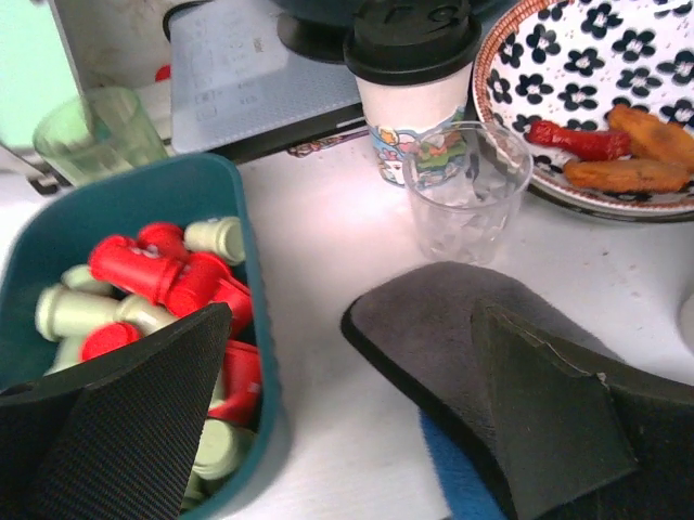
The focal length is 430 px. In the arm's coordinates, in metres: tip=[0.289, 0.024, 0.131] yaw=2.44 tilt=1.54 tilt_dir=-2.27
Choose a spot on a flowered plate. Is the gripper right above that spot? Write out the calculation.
Flowered plate: pixel (586, 65)
Going straight down, the gripper lands at: (378, 423)
Error right in the picture ≈ 0.177 m
Error up in the picture ≈ 0.243 m
Picture right, in the arm's axes = (cos(yaw), sin(yaw)) = (cos(2.44), sin(2.44)) = (-0.764, 0.645)
Picture up, in the arm's axes = (-sin(yaw), cos(yaw)) = (-0.645, -0.764)
Move = error right × picture right + error up × picture up = 0.177 × (-0.764, 0.645) + 0.243 × (-0.645, -0.764) = (-0.292, -0.071) m
New position = tip + move = (0.289, 0.024) + (-0.292, -0.071) = (-0.003, -0.047) m
Distance to move = √((-0.292)² + (-0.071)²) = 0.301 m
Lined up (within 0.02 m)? 0.301 ≥ 0.02, so no
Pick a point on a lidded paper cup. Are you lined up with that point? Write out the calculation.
Lidded paper cup: pixel (413, 87)
Going straight down, the gripper lands at: (378, 423)
Error right in the picture ≈ 0.041 m
Error up in the picture ≈ 0.168 m
Picture right, in the arm's axes = (cos(yaw), sin(yaw)) = (cos(2.44), sin(2.44)) = (-0.764, 0.645)
Picture up, in the arm's axes = (-sin(yaw), cos(yaw)) = (-0.645, -0.764)
Move = error right × picture right + error up × picture up = 0.041 × (-0.764, 0.645) + 0.168 × (-0.645, -0.764) = (-0.140, -0.102) m
New position = tip + move = (0.289, 0.024) + (-0.140, -0.102) = (0.149, -0.078) m
Distance to move = √((-0.140)² + (-0.102)²) = 0.173 m
Lined up (within 0.02 m)? 0.173 ≥ 0.02, so no
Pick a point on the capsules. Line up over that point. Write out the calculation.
Capsules: pixel (163, 271)
Going straight down, the gripper lands at: (378, 423)
Error right in the picture ≈ -0.127 m
Error up in the picture ≈ 0.084 m
Picture right, in the arm's axes = (cos(yaw), sin(yaw)) = (cos(2.44), sin(2.44)) = (-0.764, 0.645)
Picture up, in the arm's axes = (-sin(yaw), cos(yaw)) = (-0.645, -0.764)
Move = error right × picture right + error up × picture up = -0.127 × (-0.764, 0.645) + 0.084 × (-0.645, -0.764) = (0.043, -0.146) m
New position = tip + move = (0.289, 0.024) + (0.043, -0.146) = (0.332, -0.122) m
Distance to move = √(0.043² + (-0.146)²) = 0.152 m
Lined up before moving (within 0.02 m)? 0.152 ≥ 0.02, so no
